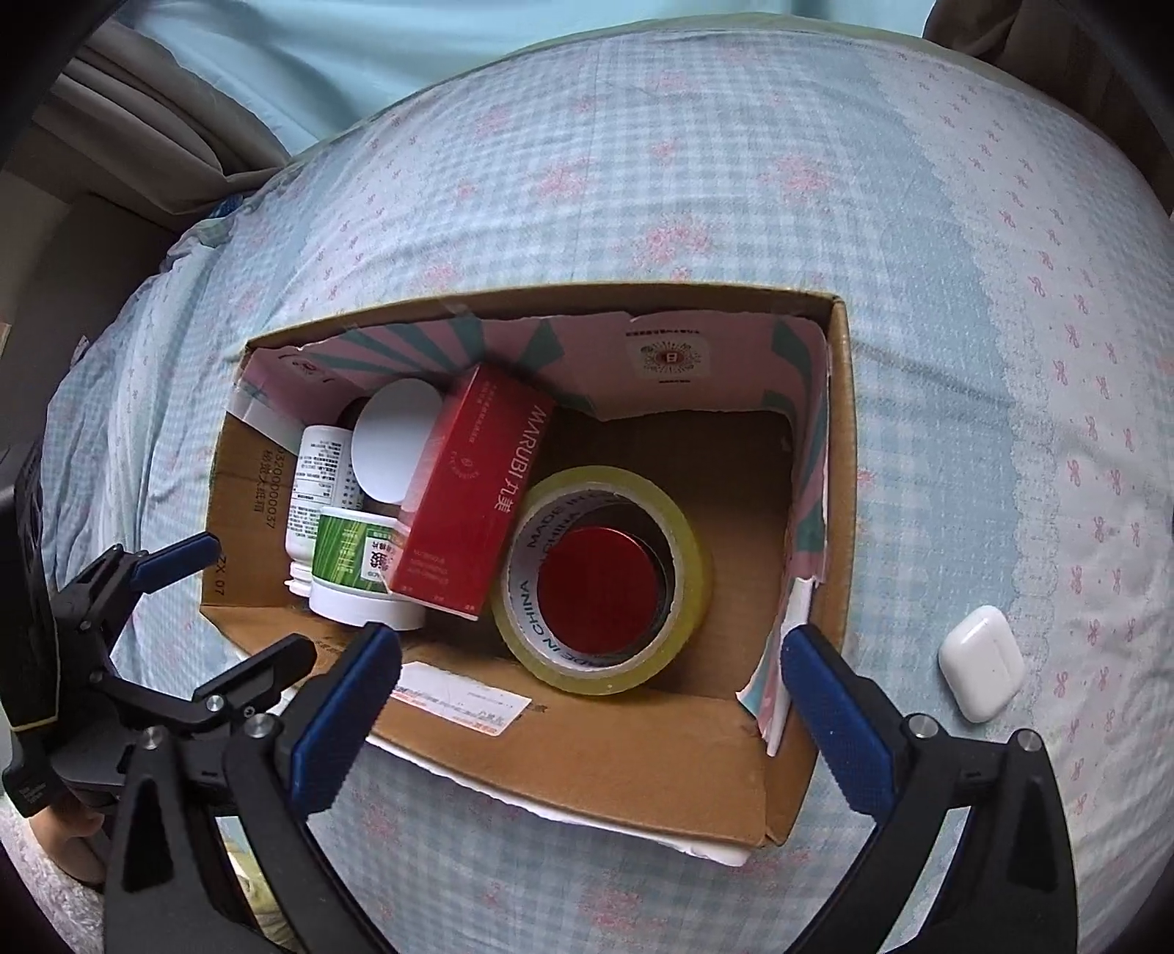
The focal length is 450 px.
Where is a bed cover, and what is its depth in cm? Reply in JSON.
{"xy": [800, 173], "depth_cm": 21.0}
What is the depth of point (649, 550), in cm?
17.6
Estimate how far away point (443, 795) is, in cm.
22.5
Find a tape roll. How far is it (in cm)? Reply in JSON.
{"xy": [564, 498], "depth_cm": 19.0}
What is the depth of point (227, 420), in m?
0.204
